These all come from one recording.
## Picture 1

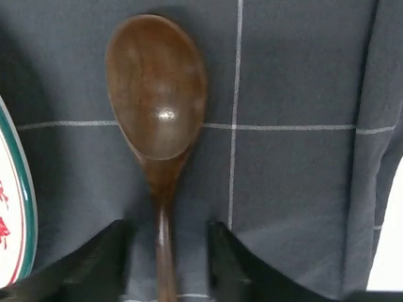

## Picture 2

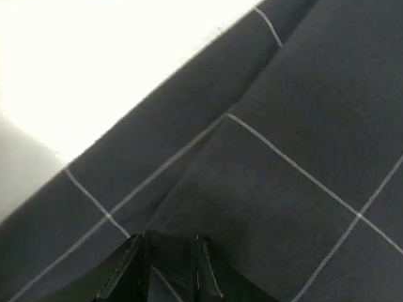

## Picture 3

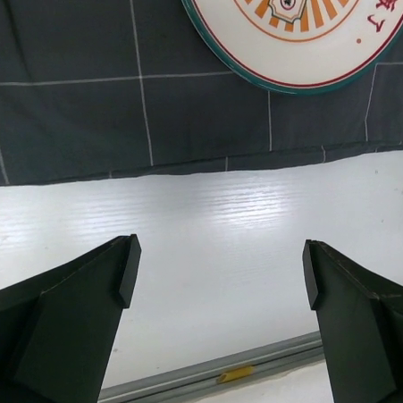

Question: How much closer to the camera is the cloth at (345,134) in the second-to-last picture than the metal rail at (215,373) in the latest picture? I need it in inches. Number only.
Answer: 9.5

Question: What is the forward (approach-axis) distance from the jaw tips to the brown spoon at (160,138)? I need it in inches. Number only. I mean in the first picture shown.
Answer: 0.3

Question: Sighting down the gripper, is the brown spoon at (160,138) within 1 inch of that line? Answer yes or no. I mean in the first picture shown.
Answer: No

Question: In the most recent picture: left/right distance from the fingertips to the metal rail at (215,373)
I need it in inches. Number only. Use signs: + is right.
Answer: -0.5

